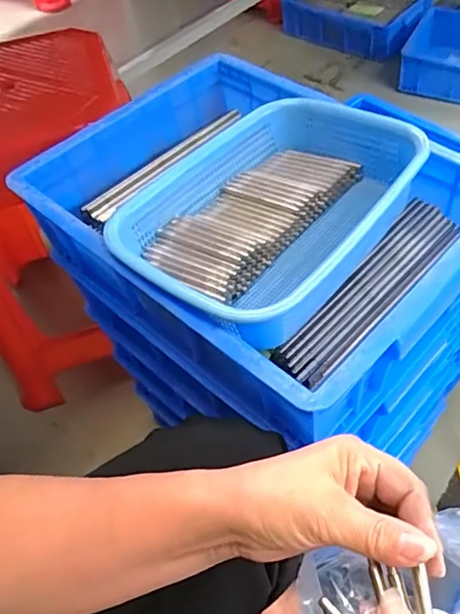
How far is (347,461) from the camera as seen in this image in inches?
11.27

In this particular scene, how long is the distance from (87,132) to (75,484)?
382 mm

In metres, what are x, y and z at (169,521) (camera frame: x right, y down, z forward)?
(-0.032, 0.121, 0.298)

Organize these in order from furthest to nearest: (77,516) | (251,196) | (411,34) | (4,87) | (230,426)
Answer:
1. (411,34)
2. (4,87)
3. (251,196)
4. (230,426)
5. (77,516)

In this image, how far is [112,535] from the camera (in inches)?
12.10

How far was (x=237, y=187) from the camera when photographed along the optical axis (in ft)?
1.827

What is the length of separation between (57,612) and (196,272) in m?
0.275

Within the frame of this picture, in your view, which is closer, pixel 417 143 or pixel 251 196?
pixel 417 143

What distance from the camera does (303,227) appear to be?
533mm

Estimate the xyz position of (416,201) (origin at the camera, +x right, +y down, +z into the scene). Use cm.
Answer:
(19.5, -10.9, 52.5)

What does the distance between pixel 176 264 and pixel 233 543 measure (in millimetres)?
264

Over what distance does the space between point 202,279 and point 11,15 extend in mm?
2051

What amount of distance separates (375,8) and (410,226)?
4.799ft

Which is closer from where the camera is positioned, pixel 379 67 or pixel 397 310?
pixel 397 310

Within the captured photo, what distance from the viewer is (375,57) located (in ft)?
5.112

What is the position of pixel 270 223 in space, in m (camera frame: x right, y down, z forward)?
(0.044, -0.082, 0.522)

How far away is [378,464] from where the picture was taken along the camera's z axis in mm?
283

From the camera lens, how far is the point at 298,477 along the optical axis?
28.3 cm

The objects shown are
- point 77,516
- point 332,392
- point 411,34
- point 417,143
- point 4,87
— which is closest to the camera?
point 77,516

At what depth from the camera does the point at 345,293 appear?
0.477m

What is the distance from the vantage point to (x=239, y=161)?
562 millimetres

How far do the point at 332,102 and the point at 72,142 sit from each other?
0.272 metres

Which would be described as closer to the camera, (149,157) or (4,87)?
(149,157)
